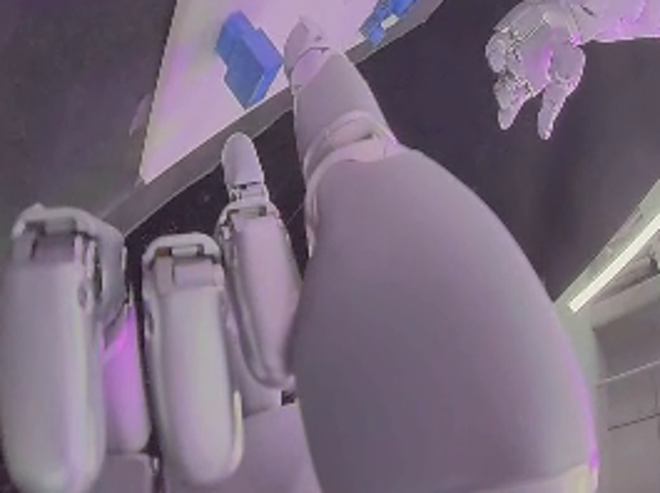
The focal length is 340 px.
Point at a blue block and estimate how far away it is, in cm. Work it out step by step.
Position in the image: (250, 58)
Opposite edges: (228, 69), (270, 41)
Span in pixels = √((270 − 228)² + (69 − 41)²) = 50 px
True span ≈ 1.8 cm
Depth = focal length × true span ÷ span in pixels = 340 × 1.8 ÷ 50 = 12.2 cm
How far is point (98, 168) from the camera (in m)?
0.123
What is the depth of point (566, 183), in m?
1.124
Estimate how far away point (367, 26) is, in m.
0.303
